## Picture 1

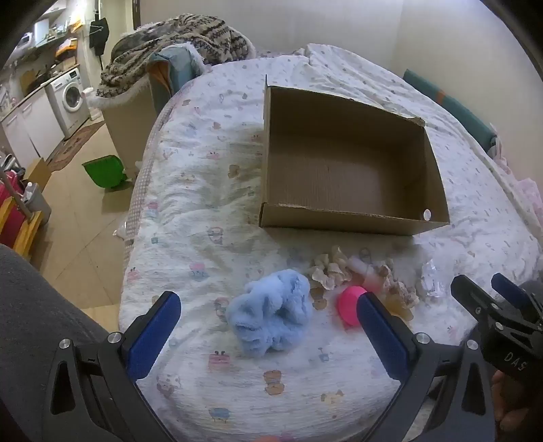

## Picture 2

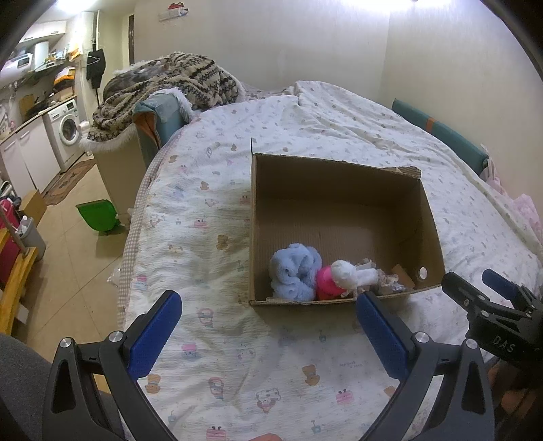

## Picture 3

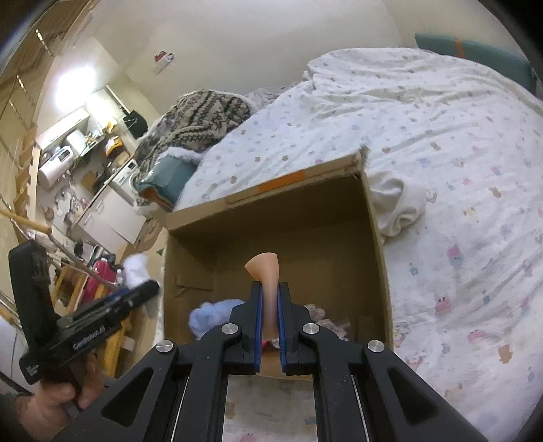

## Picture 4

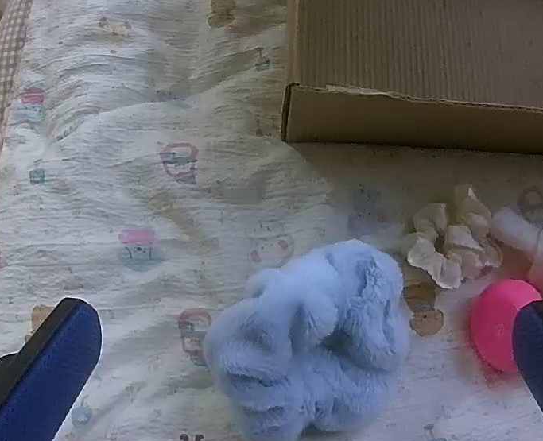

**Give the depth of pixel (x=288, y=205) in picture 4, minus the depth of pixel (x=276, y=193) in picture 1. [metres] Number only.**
-0.057

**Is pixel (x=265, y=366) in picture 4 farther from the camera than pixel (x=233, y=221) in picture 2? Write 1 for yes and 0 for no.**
0

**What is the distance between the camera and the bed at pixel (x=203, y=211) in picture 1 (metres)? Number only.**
0.291

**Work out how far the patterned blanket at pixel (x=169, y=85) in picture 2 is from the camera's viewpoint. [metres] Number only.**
0.487

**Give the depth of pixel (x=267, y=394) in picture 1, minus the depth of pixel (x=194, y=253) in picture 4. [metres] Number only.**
-0.091

